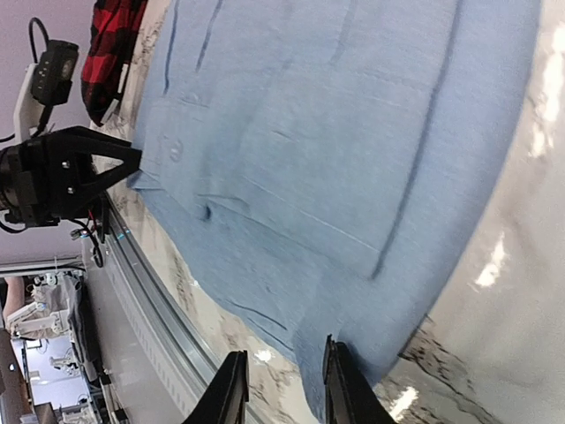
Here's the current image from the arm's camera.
Query: need to line up on the plaid shirt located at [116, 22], how much each way
Give it in millimetres. A rough figure will do.
Result: 200 left and 170 up
Query: The plaid shirt: still ahead of the fingertips after they advance 160 millimetres in the direction they face? (yes/no)
Result: Yes.
